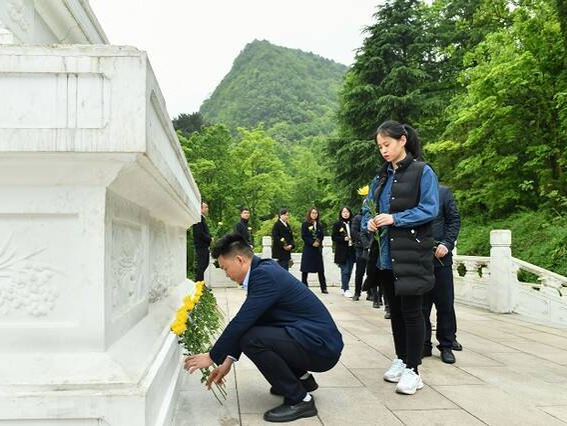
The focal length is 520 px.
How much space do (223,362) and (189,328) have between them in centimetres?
30

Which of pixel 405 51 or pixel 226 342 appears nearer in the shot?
pixel 226 342

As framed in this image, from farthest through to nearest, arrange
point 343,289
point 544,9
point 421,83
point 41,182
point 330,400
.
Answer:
point 421,83 > point 544,9 > point 343,289 > point 330,400 > point 41,182

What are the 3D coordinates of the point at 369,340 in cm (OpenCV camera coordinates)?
(94, 139, 565)

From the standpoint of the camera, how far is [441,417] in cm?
297

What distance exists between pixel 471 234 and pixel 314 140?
3245 centimetres

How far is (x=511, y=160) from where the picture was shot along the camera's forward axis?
15337mm

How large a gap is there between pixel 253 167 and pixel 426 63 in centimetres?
1418

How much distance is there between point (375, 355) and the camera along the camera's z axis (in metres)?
4.82

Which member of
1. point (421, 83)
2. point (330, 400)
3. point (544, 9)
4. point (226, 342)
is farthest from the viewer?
point (421, 83)

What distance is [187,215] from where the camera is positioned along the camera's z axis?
4.82 m

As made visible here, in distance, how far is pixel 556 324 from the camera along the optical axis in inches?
297

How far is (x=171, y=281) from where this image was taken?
4697 mm

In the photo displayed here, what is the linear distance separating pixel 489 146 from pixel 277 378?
590 inches

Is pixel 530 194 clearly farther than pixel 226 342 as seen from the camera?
Yes

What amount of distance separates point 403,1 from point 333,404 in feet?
77.2

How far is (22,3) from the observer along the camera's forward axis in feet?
8.17

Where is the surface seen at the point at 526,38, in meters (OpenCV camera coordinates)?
(7.04, -5.05, 15.00)

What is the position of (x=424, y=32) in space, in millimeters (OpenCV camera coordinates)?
(6448, -8228, 23601)

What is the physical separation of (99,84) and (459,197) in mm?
17914

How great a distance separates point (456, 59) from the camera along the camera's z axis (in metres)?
23.1

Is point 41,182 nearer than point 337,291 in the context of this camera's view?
Yes

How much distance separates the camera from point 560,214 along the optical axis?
45.1 feet
